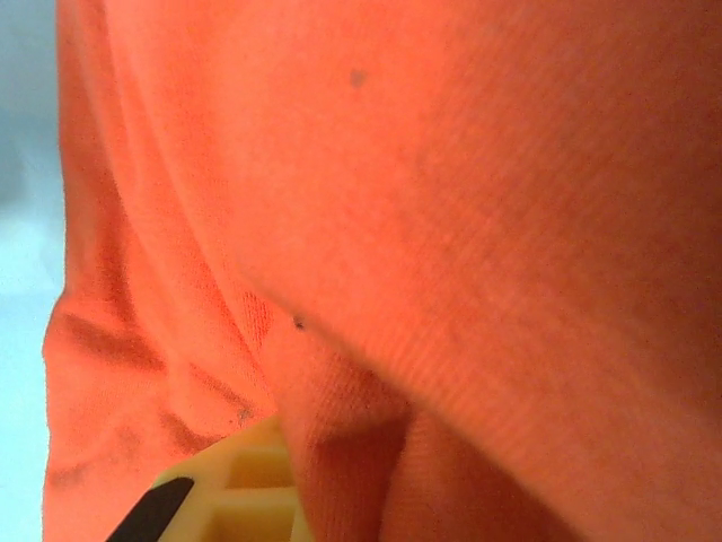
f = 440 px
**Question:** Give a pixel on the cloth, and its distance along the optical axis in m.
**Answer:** (429, 203), 0.054 m

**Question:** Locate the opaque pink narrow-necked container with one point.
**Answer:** not visible

